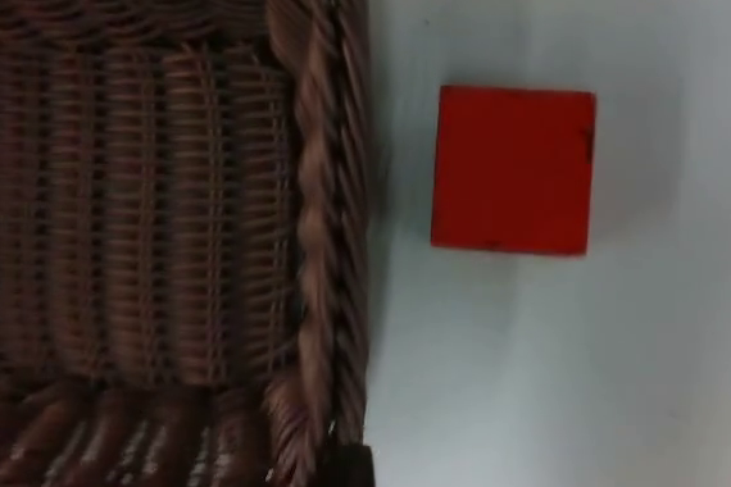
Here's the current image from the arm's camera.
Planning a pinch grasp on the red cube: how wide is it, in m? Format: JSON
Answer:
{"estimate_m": 0.047}
